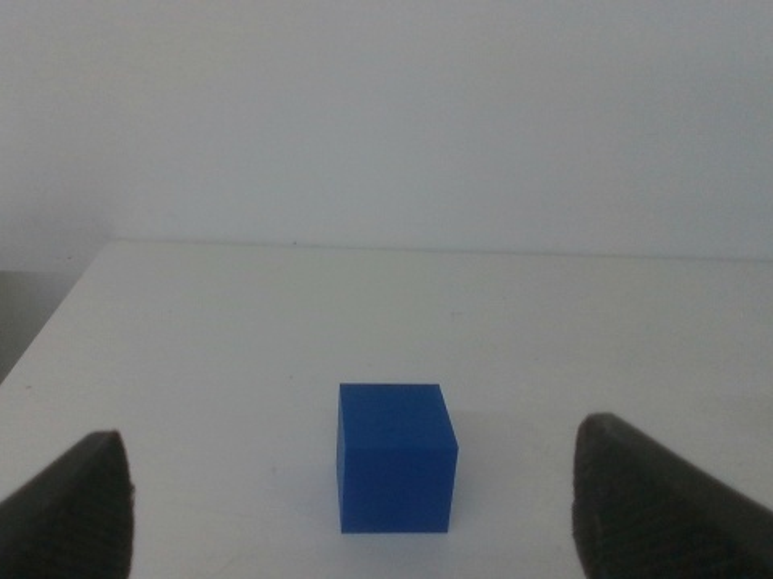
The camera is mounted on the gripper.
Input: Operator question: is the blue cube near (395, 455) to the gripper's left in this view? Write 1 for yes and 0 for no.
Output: 0
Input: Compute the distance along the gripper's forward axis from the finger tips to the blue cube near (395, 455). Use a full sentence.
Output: The forward distance from the fingertips along the tool axis to the blue cube near (395, 455) is 0.170m.
